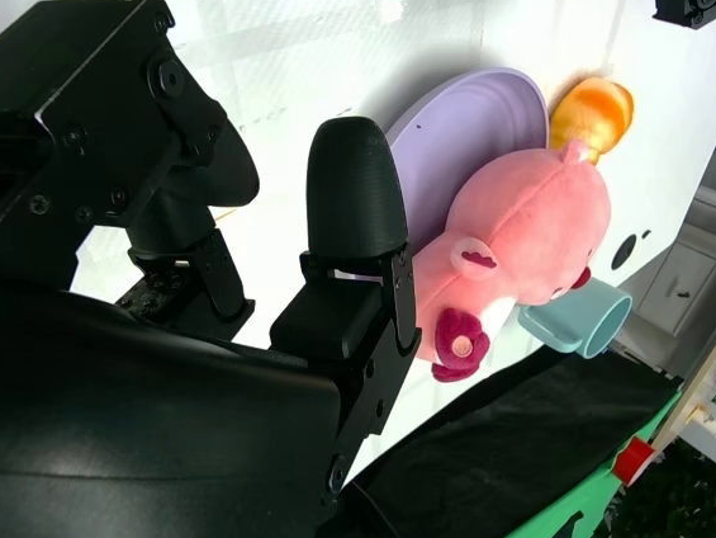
The point at column 188, row 482 sits 6 centimeters from the camera.
The plate at column 458, row 133 sits 35 centimeters from the camera.
The doll at column 529, row 246 sits 32 centimeters from the camera.
The point at column 667, row 338 sits 202 centimeters from the camera.
